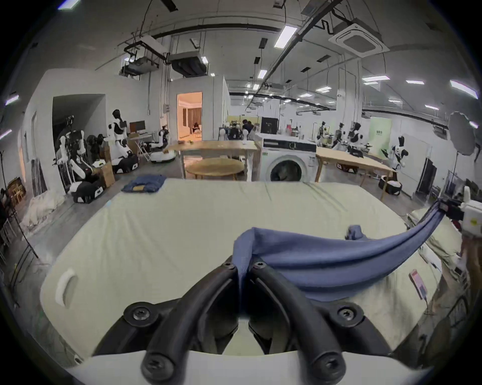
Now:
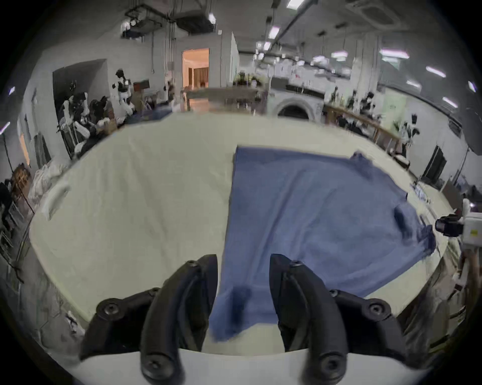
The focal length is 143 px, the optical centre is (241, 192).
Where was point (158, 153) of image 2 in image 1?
[160, 258]
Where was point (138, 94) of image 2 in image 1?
[133, 135]
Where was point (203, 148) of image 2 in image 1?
[205, 256]
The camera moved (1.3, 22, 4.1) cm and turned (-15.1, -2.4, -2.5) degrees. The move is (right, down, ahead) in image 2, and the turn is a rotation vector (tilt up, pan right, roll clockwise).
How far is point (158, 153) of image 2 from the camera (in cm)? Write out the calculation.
In image 1: (160, 258)
Lens distortion: too large to triangulate
Depth ~ 39.4 cm
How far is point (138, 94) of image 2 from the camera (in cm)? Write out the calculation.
In image 1: (133, 135)
Lens distortion: too large to triangulate
Depth ~ 301.4 cm
